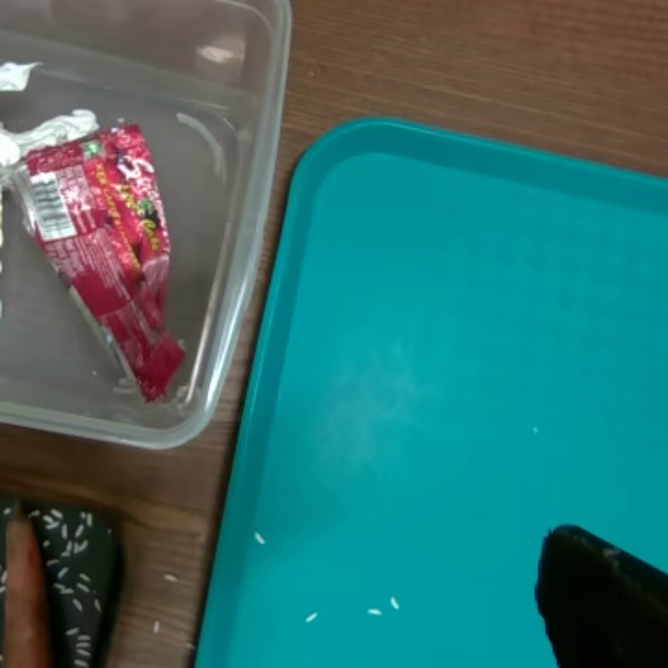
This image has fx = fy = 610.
1. Sideways and up-down adjustment to point the claw at the red wrapper at column 89, row 193? Reply in plain English.
The alignment correction needed for the red wrapper at column 89, row 193 in the end effector's frame is 80 millimetres to the left and 4 millimetres up.
2. What's the distance from my viewpoint to the red wrapper at column 89, row 193? Reply in plain English.
In this image, the depth of the red wrapper at column 89, row 193 is roughly 295 millimetres.
